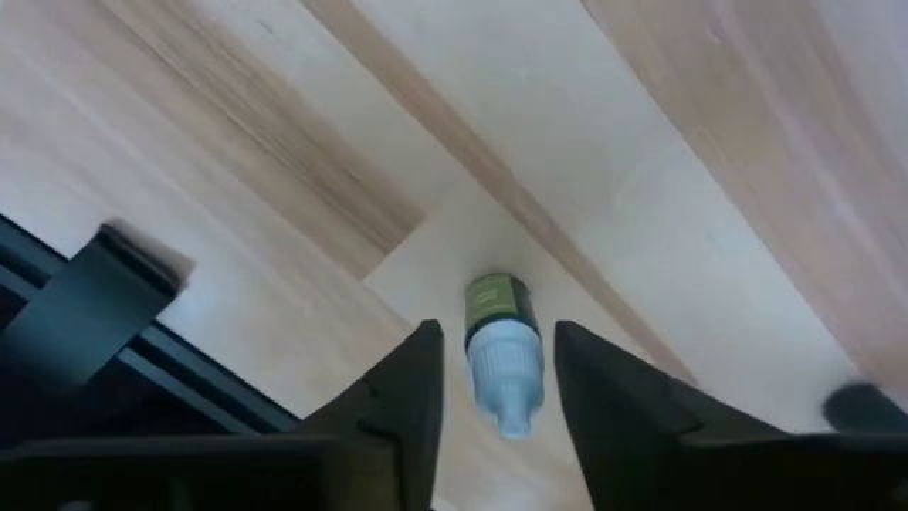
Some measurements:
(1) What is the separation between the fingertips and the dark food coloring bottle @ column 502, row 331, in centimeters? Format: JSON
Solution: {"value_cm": 0.6}
